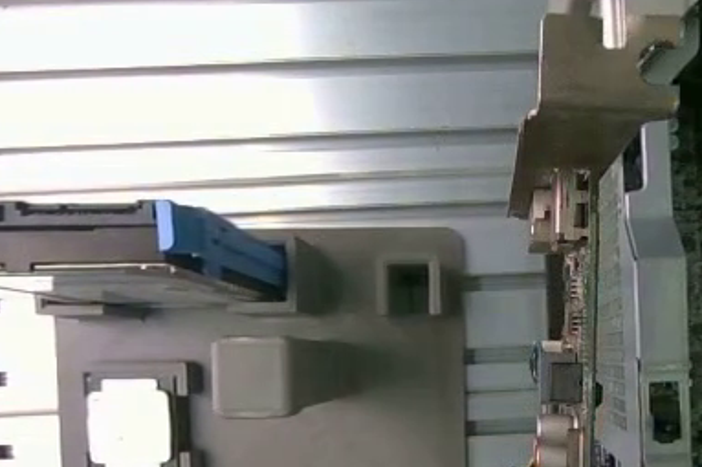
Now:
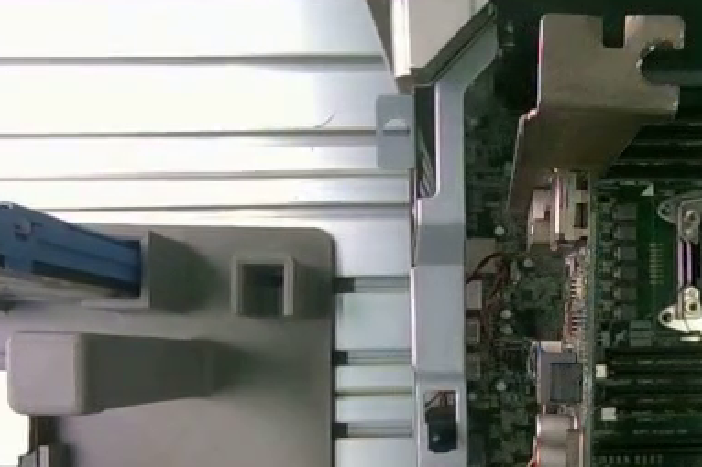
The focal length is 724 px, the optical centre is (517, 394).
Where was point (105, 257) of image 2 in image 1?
[262, 261]
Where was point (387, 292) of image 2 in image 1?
[514, 289]
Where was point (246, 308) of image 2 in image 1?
[391, 308]
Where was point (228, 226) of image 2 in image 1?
[358, 228]
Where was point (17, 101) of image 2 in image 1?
[146, 111]
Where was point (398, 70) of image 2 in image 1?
hidden
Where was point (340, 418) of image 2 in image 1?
[470, 416]
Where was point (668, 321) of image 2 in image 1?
out of view
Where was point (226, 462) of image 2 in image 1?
[361, 463]
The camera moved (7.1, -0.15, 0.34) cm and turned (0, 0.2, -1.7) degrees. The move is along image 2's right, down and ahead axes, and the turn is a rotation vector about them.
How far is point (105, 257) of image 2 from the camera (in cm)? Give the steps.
In image 1: (262, 261)
Lens distortion: small
With the camera's turn undone = (262, 261) rotated by (0, -0.2, 1.7) degrees = (263, 253)
Parallax in x = 263 - 105 = 158 px
Pixels from centre = 263 - 517 = -254 px
Depth = (focal length · move right - pixels from centre · move ahead) / parallax = (724 · 7.1 - (-254) · 0.34) / 158 = (5140.4 - (-86.36)) / 158 = 5226.76 / 158 = 33.1 cm
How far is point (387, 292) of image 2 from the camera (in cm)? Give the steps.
In image 1: (514, 289)
Lens distortion: small
With the camera's turn undone = (514, 289) rotated by (0, -0.2, 1.7) degrees = (515, 289)
Parallax in x = 515 - 387 = 128 px
Pixels from centre = 515 - 517 = -2 px
Depth = (focal length · move right - pixels from centre · move ahead) / parallax = (724 · 7.1 - (-2) · 0.34) / 128 = (5140.4 - (-0.68)) / 128 = 5141.08 / 128 = 40.2 cm
